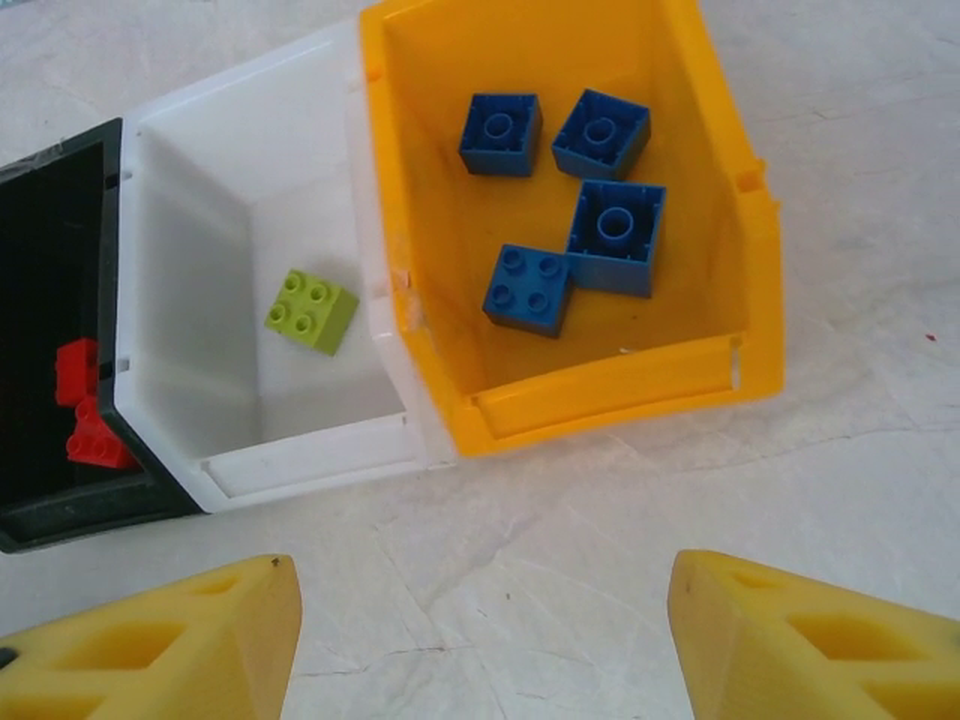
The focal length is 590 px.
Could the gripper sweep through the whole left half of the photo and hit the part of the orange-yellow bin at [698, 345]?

no

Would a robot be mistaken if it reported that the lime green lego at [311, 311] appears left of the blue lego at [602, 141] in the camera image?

no

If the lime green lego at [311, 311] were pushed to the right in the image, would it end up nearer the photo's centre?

yes

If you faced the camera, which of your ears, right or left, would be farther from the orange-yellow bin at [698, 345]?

right

